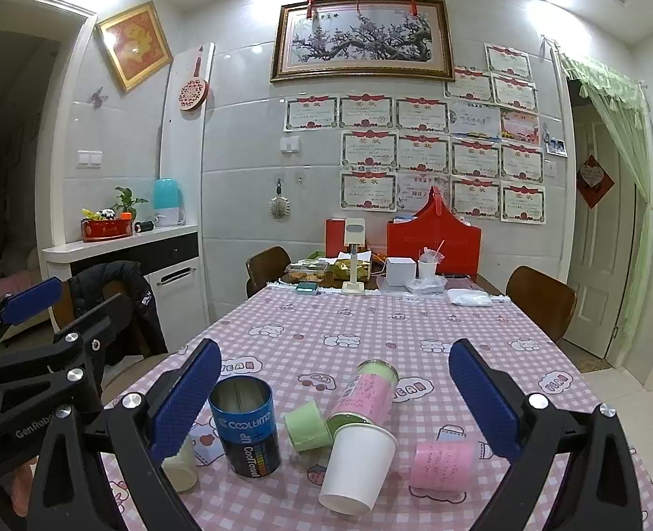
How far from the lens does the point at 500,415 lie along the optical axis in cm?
6.7

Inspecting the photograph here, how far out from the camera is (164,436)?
2.51 inches

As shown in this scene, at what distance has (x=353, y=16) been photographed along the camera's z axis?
1118mm

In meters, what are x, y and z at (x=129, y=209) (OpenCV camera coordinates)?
(-1.050, -0.289, 1.240)

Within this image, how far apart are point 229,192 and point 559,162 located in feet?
6.03

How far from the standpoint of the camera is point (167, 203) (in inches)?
56.25

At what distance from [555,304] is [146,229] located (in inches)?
71.35

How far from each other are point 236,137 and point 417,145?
3.163ft

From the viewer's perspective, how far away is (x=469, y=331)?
24.38 inches

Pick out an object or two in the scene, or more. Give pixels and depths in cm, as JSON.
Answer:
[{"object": "small stand", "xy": [354, 256], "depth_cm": 91.8}, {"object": "green cup", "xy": [306, 425], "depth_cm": 28.9}, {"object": "pink-and-green can", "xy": [368, 395], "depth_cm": 32.2}, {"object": "pink cup", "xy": [444, 464], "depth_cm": 21.5}, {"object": "white box", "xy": [400, 272], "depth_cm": 97.8}, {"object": "white paper cup", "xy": [358, 466], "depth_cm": 22.2}]

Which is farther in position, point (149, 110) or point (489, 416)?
point (149, 110)

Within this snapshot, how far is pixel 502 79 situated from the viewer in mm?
1047

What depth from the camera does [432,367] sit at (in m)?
0.48

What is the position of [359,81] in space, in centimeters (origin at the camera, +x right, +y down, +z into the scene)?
(16.1, -93.1, 122.4)

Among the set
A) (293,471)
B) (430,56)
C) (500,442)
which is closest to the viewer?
(500,442)

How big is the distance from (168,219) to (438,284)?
1425 mm

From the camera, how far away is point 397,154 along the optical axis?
1.27 m

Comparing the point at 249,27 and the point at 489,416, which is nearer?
the point at 489,416
